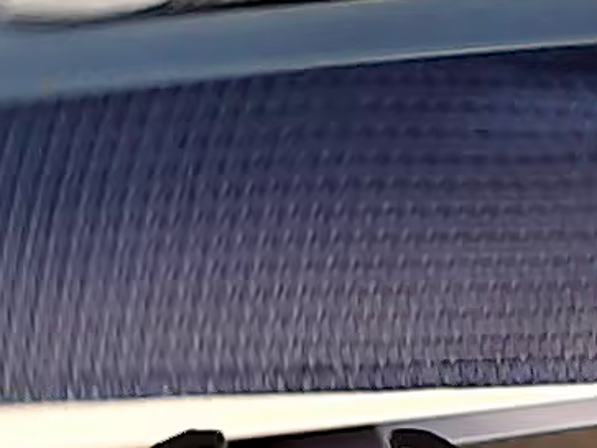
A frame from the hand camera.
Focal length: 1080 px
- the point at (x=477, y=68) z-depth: 31.5 cm
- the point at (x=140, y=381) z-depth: 32.3 cm
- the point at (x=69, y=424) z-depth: 32.6 cm
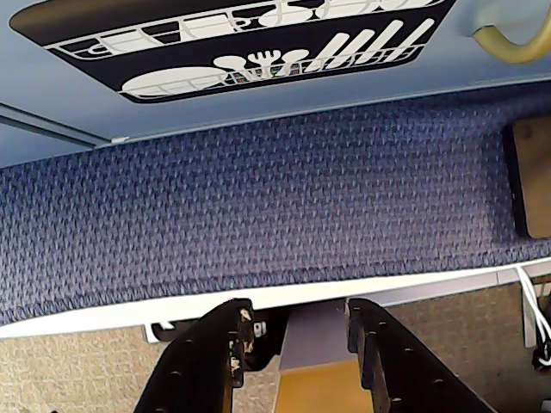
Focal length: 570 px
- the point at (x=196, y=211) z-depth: 31.5 cm
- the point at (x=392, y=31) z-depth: 21.2 cm
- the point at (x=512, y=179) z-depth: 31.1 cm
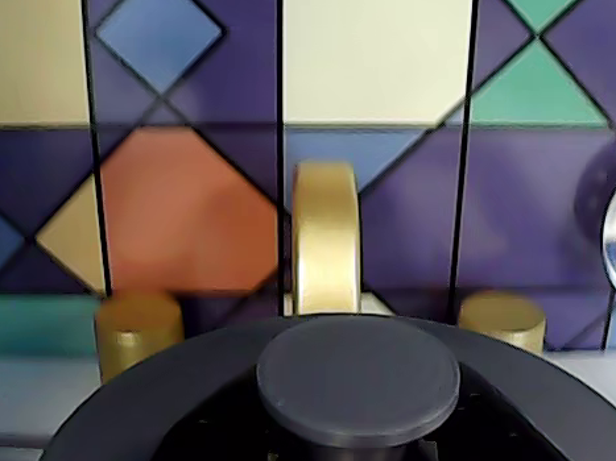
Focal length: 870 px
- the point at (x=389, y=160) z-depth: 26.8 cm
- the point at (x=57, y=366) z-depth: 29.8 cm
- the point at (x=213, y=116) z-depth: 26.1 cm
